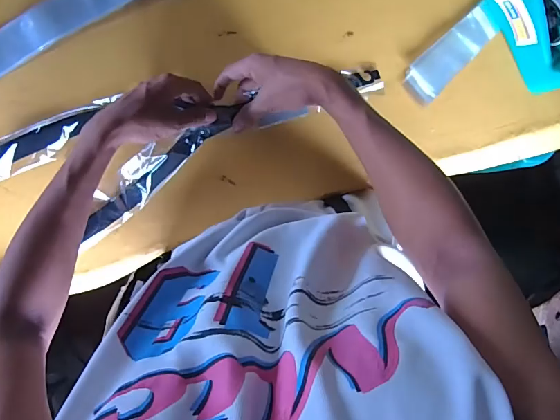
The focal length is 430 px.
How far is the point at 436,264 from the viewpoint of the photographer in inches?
14.84

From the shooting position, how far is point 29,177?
1.678ft

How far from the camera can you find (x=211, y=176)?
0.57 metres

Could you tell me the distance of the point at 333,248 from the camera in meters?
0.40

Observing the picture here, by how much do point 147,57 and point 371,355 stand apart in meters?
0.47

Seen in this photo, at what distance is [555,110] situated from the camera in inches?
24.76

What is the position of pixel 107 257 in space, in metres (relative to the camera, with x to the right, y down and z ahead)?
(-0.239, 0.065, 0.556)

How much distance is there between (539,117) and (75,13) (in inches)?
29.34

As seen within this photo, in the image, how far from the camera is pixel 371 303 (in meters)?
0.30

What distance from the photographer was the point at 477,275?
31.9cm

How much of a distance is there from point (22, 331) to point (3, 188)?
11.35 inches

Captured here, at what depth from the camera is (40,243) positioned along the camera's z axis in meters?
0.35

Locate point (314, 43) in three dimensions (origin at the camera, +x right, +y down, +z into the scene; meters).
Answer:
(0.051, -0.229, 0.556)

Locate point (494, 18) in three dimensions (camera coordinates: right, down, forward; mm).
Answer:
(352, -314, 578)

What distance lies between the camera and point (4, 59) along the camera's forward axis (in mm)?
477
